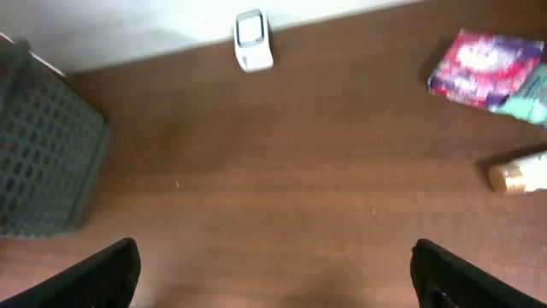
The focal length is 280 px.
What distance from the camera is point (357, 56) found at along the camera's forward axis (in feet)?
2.182

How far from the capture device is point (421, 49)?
61.9cm

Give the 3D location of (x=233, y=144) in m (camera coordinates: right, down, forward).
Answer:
(-0.089, -0.021, 0.665)

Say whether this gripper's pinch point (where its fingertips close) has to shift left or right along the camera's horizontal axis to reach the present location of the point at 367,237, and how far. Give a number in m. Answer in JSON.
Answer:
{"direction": "right", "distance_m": 0.170}

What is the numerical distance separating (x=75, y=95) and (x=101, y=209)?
11.90 inches

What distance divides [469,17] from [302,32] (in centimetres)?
38.6

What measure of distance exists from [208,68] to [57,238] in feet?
1.979

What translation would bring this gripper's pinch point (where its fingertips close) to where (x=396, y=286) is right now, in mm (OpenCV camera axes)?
(202, 180, 350)

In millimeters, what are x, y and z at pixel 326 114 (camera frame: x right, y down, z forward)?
(125, -87, 622)

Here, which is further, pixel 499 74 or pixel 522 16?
pixel 522 16

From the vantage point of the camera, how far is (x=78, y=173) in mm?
705

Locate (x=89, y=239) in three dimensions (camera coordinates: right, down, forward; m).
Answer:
(-0.447, 0.212, 0.676)

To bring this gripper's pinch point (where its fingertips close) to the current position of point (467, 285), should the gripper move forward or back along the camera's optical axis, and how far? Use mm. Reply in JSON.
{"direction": "back", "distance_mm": 27}

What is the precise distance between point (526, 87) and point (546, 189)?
17.4 centimetres

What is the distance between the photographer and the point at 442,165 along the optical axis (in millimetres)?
500

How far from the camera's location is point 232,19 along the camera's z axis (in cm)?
78.2

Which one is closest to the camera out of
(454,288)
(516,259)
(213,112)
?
(454,288)

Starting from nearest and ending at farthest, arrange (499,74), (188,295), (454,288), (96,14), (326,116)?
1. (454,288)
2. (499,74)
3. (188,295)
4. (326,116)
5. (96,14)

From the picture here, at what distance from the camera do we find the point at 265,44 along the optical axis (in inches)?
27.18

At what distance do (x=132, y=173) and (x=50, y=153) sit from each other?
17.8cm

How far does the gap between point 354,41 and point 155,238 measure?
0.665 metres

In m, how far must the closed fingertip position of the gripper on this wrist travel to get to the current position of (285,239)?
0.455

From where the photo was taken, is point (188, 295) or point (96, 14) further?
point (96, 14)

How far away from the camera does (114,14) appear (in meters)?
0.803

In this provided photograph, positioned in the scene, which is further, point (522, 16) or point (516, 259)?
point (522, 16)

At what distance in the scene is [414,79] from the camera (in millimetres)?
590

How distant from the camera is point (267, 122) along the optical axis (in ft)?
2.172
